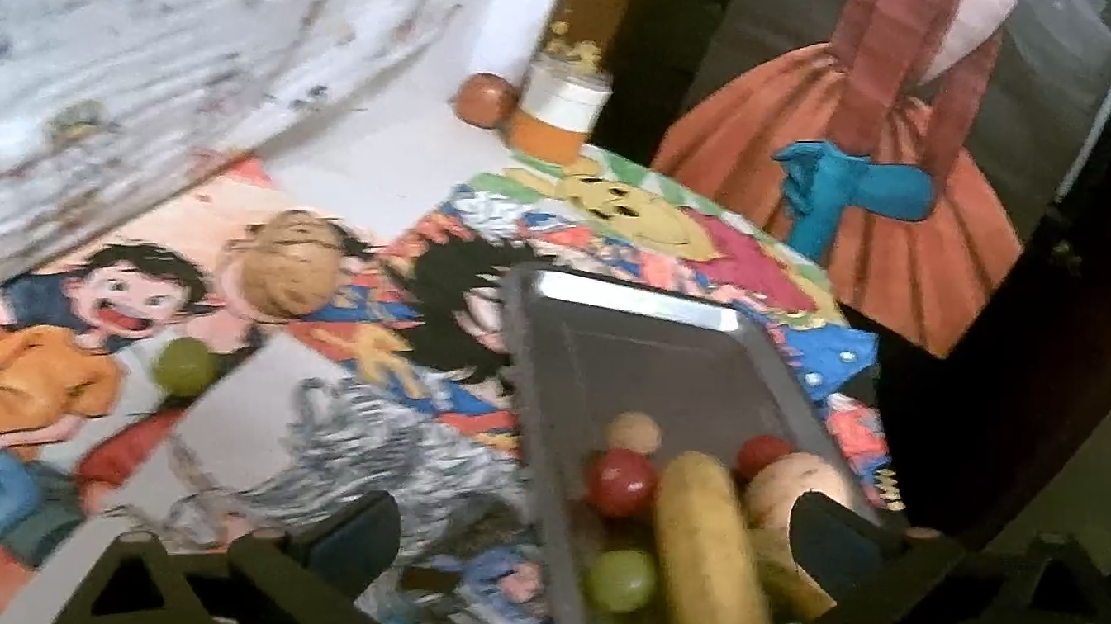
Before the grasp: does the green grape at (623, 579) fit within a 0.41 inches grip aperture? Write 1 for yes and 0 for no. 0
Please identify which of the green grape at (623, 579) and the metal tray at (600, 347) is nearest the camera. The green grape is nearer the lens.
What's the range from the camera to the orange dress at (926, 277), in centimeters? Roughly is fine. 87 centimeters.
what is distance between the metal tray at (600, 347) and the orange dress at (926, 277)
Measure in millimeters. I get 733 millimeters.
